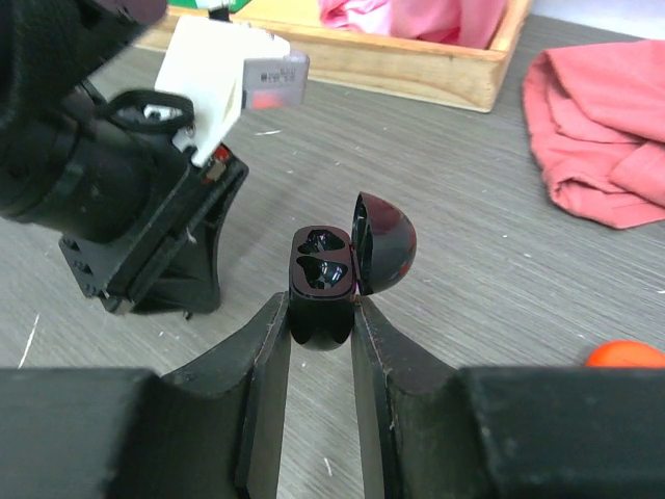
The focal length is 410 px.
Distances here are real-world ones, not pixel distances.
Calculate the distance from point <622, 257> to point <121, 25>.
roughly 32.2 centimeters

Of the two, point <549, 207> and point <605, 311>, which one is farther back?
point <549, 207>

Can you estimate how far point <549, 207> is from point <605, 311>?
roughly 9.0 centimeters

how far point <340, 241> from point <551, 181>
roughly 24.4 centimeters

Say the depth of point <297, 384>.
roughly 25.4 centimeters

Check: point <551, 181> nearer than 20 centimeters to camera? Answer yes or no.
no

